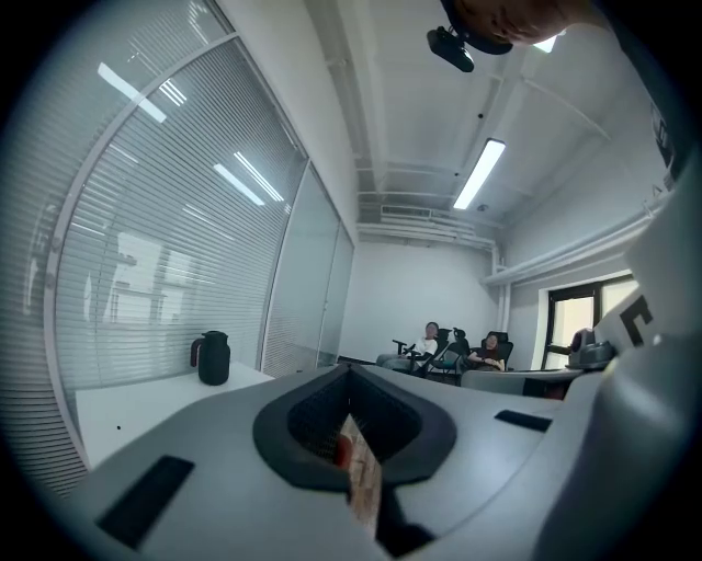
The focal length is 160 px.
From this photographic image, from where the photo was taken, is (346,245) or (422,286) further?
(422,286)

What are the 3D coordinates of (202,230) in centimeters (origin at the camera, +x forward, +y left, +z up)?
(56.7, 64.7, 22.4)

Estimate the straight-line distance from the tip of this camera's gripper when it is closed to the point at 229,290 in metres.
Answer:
0.915

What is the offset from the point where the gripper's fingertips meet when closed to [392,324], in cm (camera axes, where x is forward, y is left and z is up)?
(283.2, -76.3, -74.5)

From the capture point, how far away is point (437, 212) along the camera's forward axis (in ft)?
8.750

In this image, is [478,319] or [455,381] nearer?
[455,381]

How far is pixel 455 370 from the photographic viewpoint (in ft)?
7.492

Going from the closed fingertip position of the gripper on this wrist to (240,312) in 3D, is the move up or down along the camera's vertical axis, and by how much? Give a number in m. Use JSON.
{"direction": "down", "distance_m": 0.127}

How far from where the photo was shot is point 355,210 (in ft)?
9.472

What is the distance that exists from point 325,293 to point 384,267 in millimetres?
1550

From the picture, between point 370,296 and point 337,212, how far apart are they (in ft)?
5.443

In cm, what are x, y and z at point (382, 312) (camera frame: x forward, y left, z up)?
(300.2, -59.3, -57.9)

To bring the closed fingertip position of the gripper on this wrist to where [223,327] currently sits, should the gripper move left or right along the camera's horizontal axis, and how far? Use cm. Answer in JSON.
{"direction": "left", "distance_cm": 67.2}

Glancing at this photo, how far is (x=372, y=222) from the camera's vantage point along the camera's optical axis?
2996 mm

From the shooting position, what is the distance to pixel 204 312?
621 mm

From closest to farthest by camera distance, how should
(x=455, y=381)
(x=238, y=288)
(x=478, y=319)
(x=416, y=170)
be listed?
(x=238, y=288)
(x=416, y=170)
(x=455, y=381)
(x=478, y=319)

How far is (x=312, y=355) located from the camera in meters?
1.815

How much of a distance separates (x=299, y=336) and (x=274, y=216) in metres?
1.098

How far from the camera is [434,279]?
2981mm

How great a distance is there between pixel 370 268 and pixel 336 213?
142.2 cm

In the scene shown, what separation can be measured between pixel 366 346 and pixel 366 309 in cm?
69.7

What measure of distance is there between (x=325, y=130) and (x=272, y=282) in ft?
5.378

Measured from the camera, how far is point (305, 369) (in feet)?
5.483

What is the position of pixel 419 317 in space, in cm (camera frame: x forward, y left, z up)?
(289.6, -128.3, -66.0)

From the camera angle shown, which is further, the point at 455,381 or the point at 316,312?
the point at 455,381

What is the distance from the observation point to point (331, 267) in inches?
84.26

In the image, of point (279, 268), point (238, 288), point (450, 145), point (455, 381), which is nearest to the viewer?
point (238, 288)
